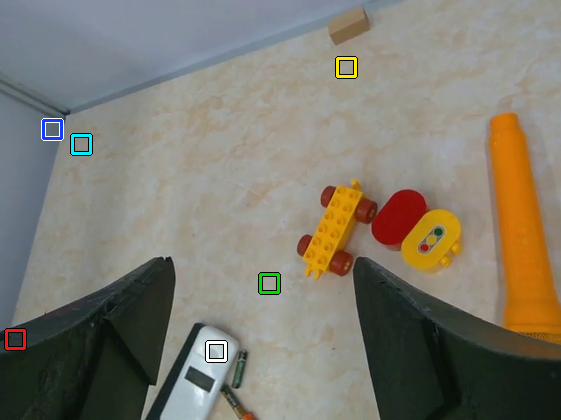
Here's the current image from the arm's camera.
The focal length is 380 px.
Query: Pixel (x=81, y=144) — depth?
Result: 79.7 cm.
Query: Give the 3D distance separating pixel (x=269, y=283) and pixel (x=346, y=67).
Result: 30.5 cm.
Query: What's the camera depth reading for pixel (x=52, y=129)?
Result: 89.3 cm.
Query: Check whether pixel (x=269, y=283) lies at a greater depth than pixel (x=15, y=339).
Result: Yep.
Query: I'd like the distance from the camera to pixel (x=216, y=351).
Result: 45.7 cm.
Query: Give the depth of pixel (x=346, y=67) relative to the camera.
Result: 51.3 cm.
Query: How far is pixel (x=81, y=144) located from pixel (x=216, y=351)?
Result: 57.7 cm.
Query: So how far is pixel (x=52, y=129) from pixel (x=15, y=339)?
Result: 99.0 cm.
